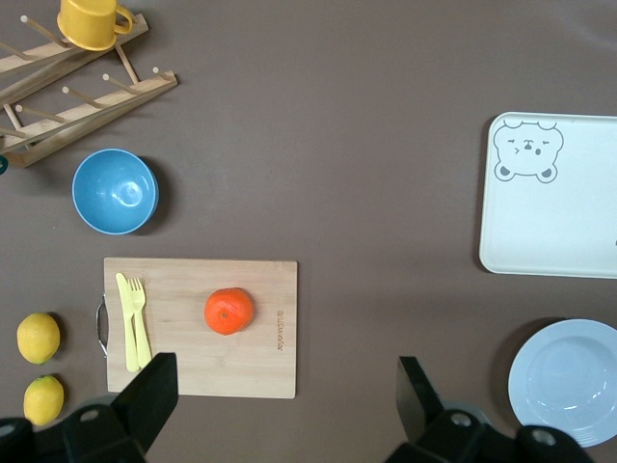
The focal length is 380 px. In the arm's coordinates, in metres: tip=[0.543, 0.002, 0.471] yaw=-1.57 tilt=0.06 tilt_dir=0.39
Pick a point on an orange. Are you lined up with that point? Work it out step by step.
Orange: pixel (228, 311)
Spot straight below the gripper: (312, 261)
Error right in the picture ≈ -0.130 m
Error up in the picture ≈ -0.067 m
Picture right, in the arm's axes = (cos(yaw), sin(yaw)) = (cos(-1.57), sin(-1.57)) = (0.001, -1.000)
Picture up, in the arm's axes = (-sin(yaw), cos(yaw)) = (1.000, 0.001)
Move = error right * picture right + error up * picture up = -0.130 * (0.001, -1.000) + (-0.067) * (1.000, 0.001) = (-0.067, 0.130) m
New position = tip + move = (0.543, 0.002) + (-0.067, 0.130) = (0.476, 0.132) m
Length of the move = sqrt((-0.067)^2 + 0.130^2) = 0.146 m
Lined up (within 0.02 m)? 0.146 >= 0.02, so no
